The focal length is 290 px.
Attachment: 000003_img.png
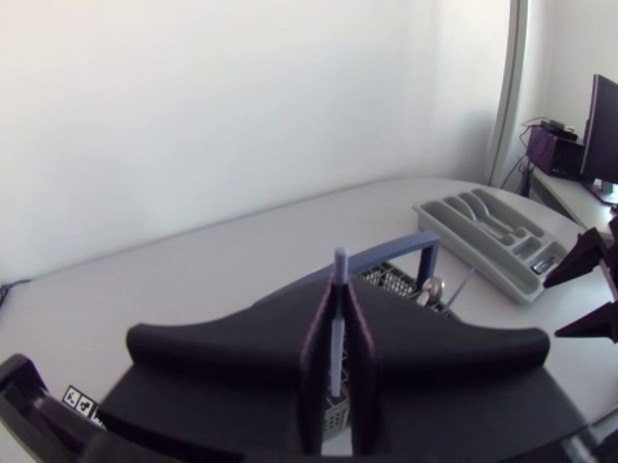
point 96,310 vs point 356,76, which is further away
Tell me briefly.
point 356,76

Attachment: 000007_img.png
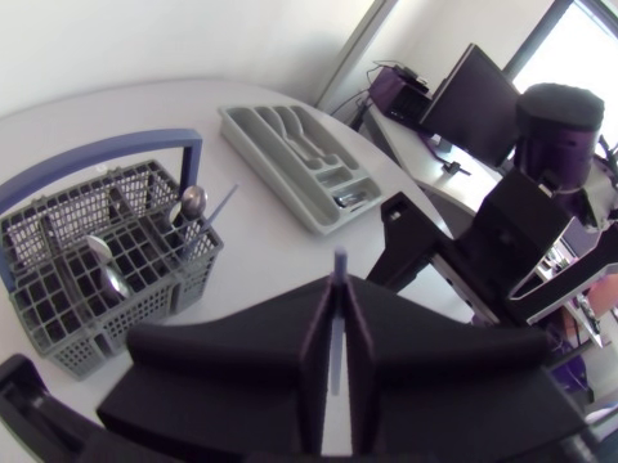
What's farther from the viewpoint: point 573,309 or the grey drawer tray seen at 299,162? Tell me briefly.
Point 573,309 is the more distant one.

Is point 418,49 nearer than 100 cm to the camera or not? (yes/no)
no

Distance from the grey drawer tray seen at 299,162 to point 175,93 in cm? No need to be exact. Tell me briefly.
Roughly 39 cm.

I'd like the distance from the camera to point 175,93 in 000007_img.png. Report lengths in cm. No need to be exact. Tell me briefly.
About 63 cm.

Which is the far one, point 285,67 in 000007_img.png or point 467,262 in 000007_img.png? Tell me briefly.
Point 285,67 in 000007_img.png is the more distant one.

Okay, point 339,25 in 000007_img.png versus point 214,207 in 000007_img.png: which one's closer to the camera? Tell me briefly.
It's point 214,207 in 000007_img.png.

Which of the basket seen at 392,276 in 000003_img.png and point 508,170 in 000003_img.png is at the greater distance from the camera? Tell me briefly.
Farther: point 508,170 in 000003_img.png

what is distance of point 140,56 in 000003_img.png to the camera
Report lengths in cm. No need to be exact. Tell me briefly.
I'd say 44 cm.

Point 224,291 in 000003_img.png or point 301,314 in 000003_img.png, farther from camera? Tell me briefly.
Point 224,291 in 000003_img.png, I'd say.

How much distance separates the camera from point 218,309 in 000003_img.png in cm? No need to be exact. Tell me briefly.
Point 218,309 in 000003_img.png sits about 48 cm away.

